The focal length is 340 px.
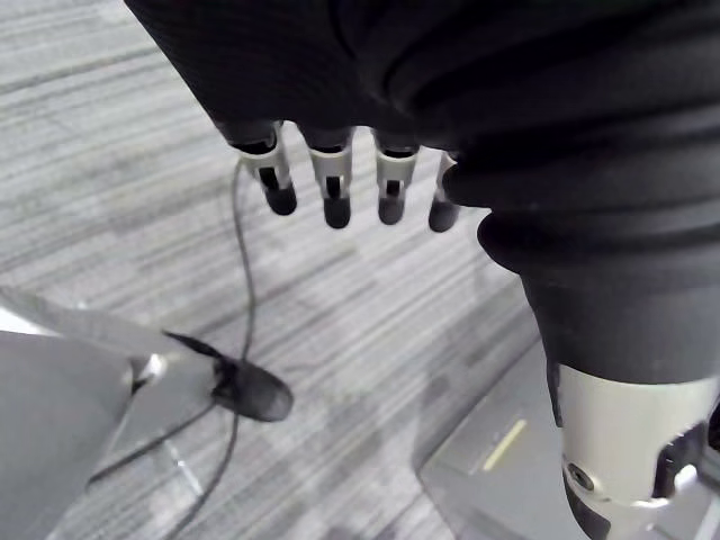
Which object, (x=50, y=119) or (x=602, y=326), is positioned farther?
(x=50, y=119)

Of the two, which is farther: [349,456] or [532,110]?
[349,456]

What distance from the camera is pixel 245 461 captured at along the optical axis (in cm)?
49.6

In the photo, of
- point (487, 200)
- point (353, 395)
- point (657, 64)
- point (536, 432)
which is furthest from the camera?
point (353, 395)

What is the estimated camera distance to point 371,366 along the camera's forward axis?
0.586 meters

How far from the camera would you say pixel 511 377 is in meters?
0.651

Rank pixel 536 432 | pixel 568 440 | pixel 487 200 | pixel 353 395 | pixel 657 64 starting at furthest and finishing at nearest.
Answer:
pixel 353 395 → pixel 536 432 → pixel 568 440 → pixel 487 200 → pixel 657 64

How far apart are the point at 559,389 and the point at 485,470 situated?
0.473 m

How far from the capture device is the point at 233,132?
114 mm

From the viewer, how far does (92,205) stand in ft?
1.630

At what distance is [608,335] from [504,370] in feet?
2.184

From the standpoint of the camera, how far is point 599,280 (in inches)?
2.27

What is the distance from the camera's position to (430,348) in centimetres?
62.9

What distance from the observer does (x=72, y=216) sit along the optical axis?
486mm

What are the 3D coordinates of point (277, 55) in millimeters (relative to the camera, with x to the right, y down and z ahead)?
(-20, -48, 73)

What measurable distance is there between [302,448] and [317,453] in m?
0.027

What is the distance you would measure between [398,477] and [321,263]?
1.243ft

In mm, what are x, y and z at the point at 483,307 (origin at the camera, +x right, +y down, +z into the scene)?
(230, 53, 685)

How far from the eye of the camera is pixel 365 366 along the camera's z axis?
22.94 inches

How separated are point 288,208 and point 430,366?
506mm

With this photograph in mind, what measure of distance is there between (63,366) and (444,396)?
1.855ft

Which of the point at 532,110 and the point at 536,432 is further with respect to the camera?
the point at 536,432

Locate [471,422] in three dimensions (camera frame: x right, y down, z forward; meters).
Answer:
(0.182, 0.249, 0.604)
